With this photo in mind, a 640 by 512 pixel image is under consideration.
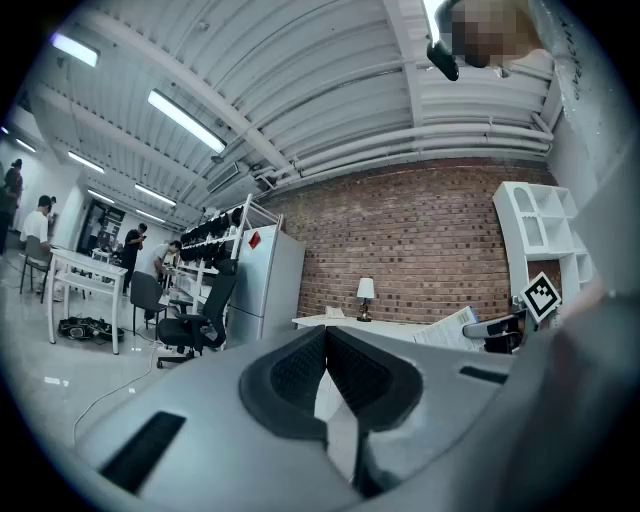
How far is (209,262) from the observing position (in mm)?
1904

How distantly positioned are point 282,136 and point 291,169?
532 mm

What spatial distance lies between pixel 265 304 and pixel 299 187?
1.854 meters

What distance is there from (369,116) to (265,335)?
261.0 centimetres

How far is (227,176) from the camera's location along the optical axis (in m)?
2.159

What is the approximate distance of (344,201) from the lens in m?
1.812

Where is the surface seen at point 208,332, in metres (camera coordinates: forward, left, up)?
(0.955, 0.901, -0.632)

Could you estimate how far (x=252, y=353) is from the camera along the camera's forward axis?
6.3 cm

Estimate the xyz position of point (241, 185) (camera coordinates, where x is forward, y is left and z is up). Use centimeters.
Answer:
(234.8, 141.1, 120.1)

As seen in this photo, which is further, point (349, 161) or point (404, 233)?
point (349, 161)

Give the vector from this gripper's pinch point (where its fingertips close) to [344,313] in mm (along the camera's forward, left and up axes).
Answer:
(1335, -222, -552)

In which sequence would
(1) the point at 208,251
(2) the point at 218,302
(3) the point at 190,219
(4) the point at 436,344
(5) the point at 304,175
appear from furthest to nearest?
(3) the point at 190,219 → (5) the point at 304,175 → (1) the point at 208,251 → (2) the point at 218,302 → (4) the point at 436,344

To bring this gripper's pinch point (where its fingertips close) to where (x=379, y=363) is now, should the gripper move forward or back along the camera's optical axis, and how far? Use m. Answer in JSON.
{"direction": "back", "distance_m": 0.050}

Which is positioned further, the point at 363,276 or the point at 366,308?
the point at 363,276

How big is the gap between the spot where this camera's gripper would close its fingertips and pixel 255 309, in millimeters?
1314

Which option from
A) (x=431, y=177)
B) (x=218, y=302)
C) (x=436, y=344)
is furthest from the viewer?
(x=431, y=177)

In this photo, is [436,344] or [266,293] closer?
[436,344]

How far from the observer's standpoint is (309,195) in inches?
84.02

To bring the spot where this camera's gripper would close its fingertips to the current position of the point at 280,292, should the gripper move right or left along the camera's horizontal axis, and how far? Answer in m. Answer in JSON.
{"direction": "left", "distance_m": 0.405}

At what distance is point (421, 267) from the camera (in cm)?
122.4

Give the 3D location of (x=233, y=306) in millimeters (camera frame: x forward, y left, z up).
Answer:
(1360, 894, -541)

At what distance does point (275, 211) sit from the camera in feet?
7.878

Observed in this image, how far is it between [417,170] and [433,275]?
1.214 m

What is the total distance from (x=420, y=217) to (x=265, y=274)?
157.5 centimetres

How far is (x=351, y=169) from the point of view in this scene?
1.854 metres

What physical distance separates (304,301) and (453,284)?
4.975 feet

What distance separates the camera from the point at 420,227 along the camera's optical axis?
131.2 centimetres
